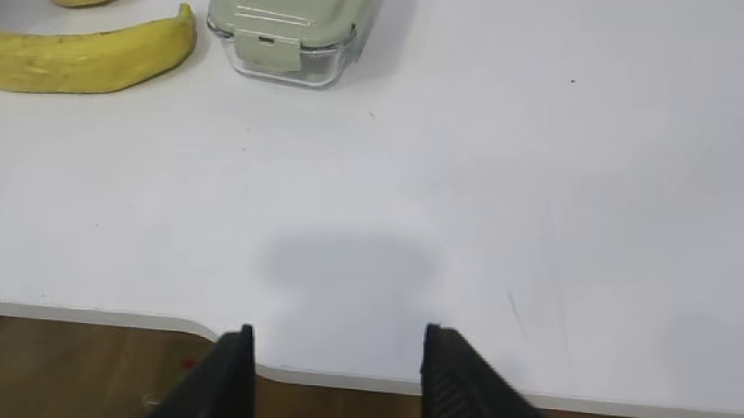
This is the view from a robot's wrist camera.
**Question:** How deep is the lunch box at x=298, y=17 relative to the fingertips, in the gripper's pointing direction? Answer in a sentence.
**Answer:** Only counting the approach direction, the lunch box at x=298, y=17 is forward of the fingertip plane by 33.2 centimeters.

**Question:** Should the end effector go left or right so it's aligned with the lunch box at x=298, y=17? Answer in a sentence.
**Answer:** Relative to my fingers, the lunch box at x=298, y=17 is on my left.

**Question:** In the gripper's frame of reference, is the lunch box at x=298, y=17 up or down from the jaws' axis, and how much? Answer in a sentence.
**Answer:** On the wrist cam picture, the lunch box at x=298, y=17 is away from where the fingers aim, vertically, by 3.7 centimeters up.

